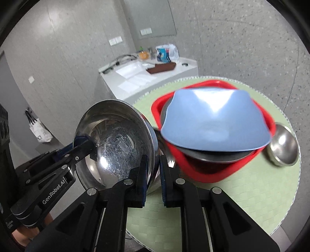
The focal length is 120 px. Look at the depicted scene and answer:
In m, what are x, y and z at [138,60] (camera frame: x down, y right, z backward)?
(-0.809, -0.168, -1.229)

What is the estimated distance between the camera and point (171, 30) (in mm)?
692

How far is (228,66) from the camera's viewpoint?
51.0 centimetres

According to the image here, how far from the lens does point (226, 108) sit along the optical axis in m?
0.220

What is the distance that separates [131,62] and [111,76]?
36.1cm

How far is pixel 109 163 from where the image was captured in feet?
0.504

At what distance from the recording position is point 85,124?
15.2cm

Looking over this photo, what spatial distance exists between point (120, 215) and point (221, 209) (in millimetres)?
52

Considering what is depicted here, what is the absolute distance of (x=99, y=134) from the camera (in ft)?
0.509

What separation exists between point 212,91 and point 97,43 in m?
1.605

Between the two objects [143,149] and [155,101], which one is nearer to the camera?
[143,149]

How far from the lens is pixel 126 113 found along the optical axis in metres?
0.138

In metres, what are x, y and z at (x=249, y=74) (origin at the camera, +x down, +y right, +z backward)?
(-0.291, 0.499, -0.419)

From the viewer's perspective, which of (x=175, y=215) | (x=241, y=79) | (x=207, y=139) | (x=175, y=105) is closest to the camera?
(x=175, y=215)

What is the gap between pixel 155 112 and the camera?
0.792 ft

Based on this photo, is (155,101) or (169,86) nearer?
(155,101)

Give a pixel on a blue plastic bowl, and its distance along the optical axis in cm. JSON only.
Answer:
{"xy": [215, 124], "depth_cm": 22.5}
